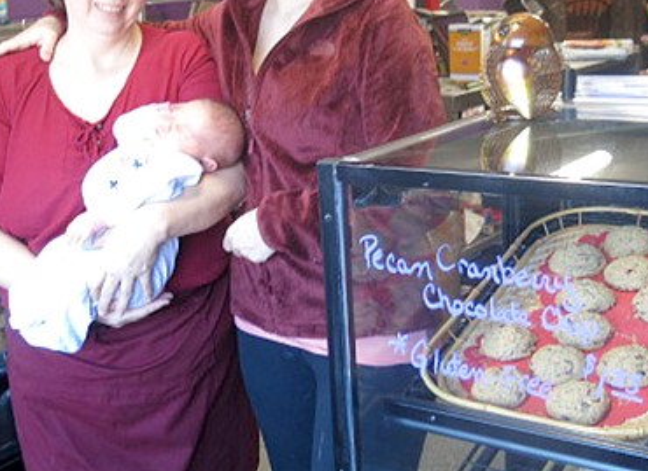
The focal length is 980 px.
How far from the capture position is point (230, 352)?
1789mm

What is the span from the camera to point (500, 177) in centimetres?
112

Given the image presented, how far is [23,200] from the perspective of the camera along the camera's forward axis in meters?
1.59

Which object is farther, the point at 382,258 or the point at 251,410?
the point at 251,410

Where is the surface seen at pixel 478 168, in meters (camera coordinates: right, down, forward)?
(0.18, -0.08, 1.16)

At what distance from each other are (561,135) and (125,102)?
0.70 m

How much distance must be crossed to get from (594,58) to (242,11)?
113 inches

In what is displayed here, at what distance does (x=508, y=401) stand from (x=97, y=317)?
26.5 inches

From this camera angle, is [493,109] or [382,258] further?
[493,109]

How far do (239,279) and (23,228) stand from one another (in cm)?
37

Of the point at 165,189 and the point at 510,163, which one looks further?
the point at 165,189

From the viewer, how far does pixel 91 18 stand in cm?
156

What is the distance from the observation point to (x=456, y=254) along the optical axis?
1.35m

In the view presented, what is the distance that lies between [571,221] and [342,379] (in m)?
0.50

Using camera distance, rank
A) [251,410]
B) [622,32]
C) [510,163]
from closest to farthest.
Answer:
[510,163]
[251,410]
[622,32]

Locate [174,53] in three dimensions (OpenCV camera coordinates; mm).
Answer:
(-255, -311, 1657)

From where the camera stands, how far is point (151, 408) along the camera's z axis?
1689 millimetres

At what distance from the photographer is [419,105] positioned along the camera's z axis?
148 cm

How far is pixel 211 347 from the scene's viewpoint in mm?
1740

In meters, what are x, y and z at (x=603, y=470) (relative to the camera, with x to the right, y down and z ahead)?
(0.33, 0.27, 1.19)

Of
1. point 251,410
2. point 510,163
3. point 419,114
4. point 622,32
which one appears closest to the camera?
point 510,163

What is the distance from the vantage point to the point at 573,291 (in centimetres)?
137

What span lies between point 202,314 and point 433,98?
561mm
